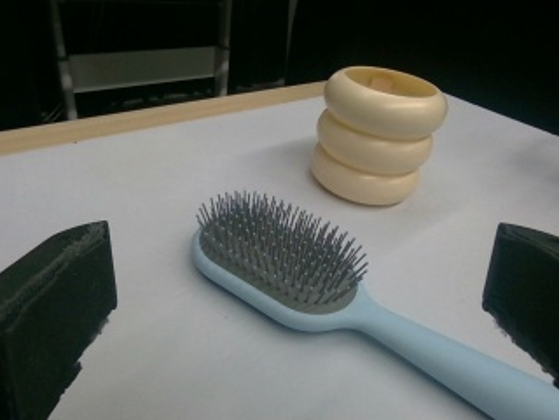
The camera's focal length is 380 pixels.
Prompt: If the picture were mirrored top-to-bottom, would the handle then sit nearer the top edge than the hairbrush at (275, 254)? Answer in JSON.
Response: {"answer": "yes"}

Prompt: If a sheet slid horizontally across the camera's lens and covered the handle before the hairbrush, which side did it come in from, left or right? Answer in JSON.
Response: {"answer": "right"}

Prompt: A person stands across from the camera looking straight at it. To that person, is the hairbrush on the right or left side of the handle? Answer in JSON.
Response: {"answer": "right"}

